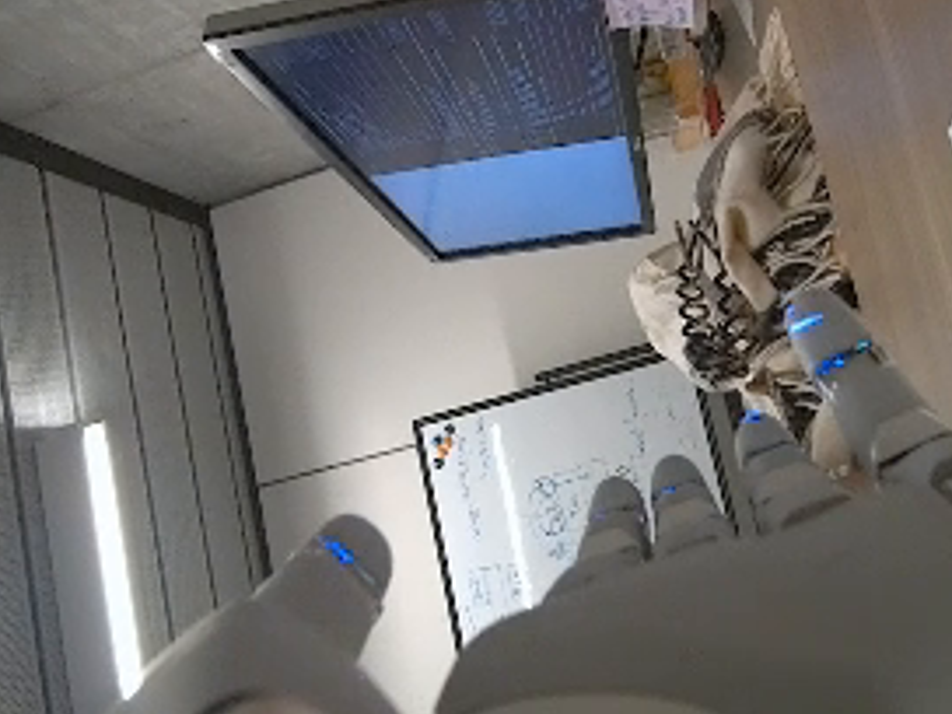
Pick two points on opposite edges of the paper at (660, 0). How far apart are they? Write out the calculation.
Real size ≈ 7.7 cm
Edge pixels: (603, 0), (694, 0)
Size in pixels = 694 - 603 = 91 px
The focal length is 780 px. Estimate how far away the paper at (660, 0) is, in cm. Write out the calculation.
Distance = focal length * real size / size in pixels = 780 * 7.7 / 91 = 66.0 cm
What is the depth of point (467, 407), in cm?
211.5
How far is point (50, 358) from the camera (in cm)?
182.8
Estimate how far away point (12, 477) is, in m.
1.650
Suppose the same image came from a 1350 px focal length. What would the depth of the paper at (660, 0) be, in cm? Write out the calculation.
Distance = focal length * real size / size in pixels = 1350 * 7.7 / 91 = 114.2 cm
